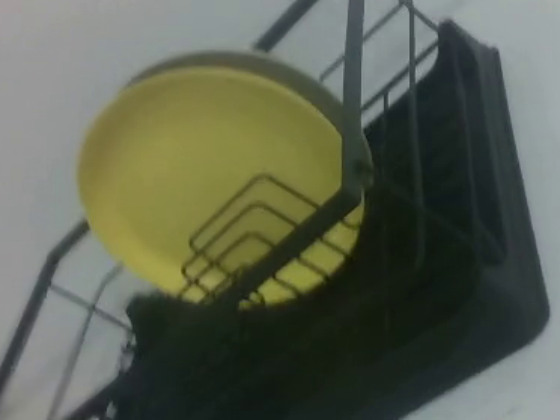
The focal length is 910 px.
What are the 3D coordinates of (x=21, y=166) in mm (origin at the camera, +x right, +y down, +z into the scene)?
(-238, -40, 854)

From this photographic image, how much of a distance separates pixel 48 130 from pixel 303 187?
338 mm

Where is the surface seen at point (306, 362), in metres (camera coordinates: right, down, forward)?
(0.015, 0.089, 0.524)

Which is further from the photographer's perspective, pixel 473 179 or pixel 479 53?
pixel 479 53

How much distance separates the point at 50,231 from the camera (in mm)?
897

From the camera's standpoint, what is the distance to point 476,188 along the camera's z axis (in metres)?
0.48

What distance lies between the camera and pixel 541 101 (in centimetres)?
56.6

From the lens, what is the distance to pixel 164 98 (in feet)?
1.84

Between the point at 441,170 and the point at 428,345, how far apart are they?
0.368 ft

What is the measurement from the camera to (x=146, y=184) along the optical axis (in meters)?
0.60

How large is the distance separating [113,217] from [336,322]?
0.628 ft

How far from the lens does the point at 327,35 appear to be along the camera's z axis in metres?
0.74

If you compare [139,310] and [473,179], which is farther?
[139,310]

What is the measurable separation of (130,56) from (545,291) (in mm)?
450

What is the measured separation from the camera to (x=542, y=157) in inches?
20.78

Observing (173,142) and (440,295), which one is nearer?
(440,295)

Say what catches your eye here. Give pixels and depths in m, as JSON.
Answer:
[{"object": "plate", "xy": [208, 170], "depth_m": 0.588}]

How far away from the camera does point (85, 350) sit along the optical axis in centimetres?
97.1
